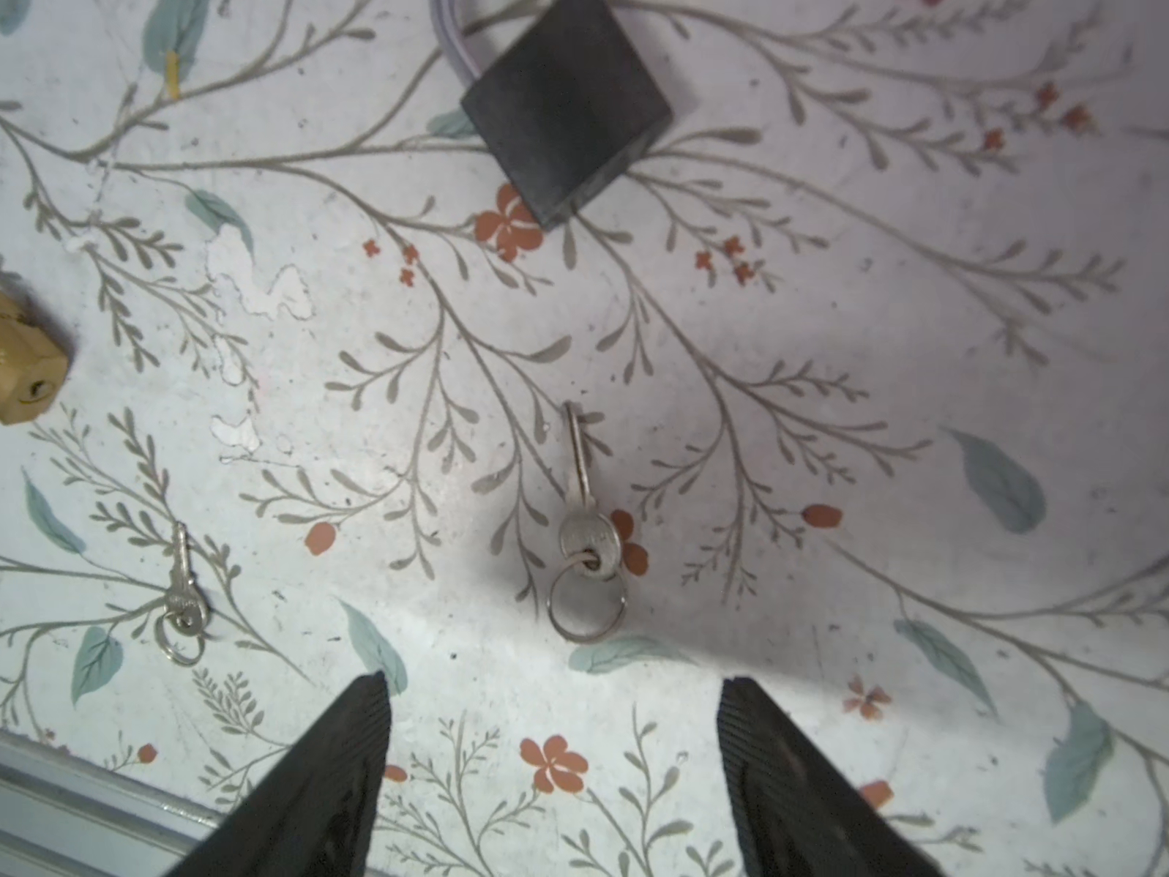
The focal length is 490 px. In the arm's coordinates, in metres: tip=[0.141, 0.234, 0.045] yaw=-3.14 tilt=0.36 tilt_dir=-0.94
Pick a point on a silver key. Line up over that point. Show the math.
Silver key: at (587, 531)
Spot straight below the gripper: (578, 614)
Error right in the picture ≈ 0.002 m
Error up in the picture ≈ 0.022 m
Picture right, in the arm's axes = (cos(yaw), sin(yaw)) = (cos(-3.14), sin(-3.14)) = (-1.000, -0.002)
Picture up, in the arm's axes = (-sin(yaw), cos(yaw)) = (0.002, -1.000)
Move = error right * picture right + error up * picture up = 0.002 * (-1.000, -0.002) + 0.022 * (0.002, -1.000) = (-0.002, -0.022) m
Goal = tip + move = (0.141, 0.234) + (-0.002, -0.022) = (0.139, 0.212) m
Distance to move = sqrt((-0.002)^2 + (-0.022)^2) = 0.022 m
Lined up already (within 0.02 m)? 0.022 >= 0.02, so no
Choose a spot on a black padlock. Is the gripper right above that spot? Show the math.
Black padlock: at (568, 110)
Spot straight below the gripper: (578, 614)
Error right in the picture ≈ 0.000 m
Error up in the picture ≈ 0.105 m
Picture right, in the arm's axes = (cos(yaw), sin(yaw)) = (cos(-3.14), sin(-3.14)) = (-1.000, -0.002)
Picture up, in the arm's axes = (-sin(yaw), cos(yaw)) = (0.002, -1.000)
Move = error right * picture right + error up * picture up = 0.000 * (-1.000, -0.002) + 0.105 * (0.002, -1.000) = (0.000, -0.105) m
Goal = tip + move = (0.141, 0.234) + (0.000, -0.105) = (0.141, 0.129) m
Distance to move = sqrt(0.000^2 + (-0.105)^2) = 0.105 m
Lined up (within 0.02 m)? 0.105 >= 0.02, so no
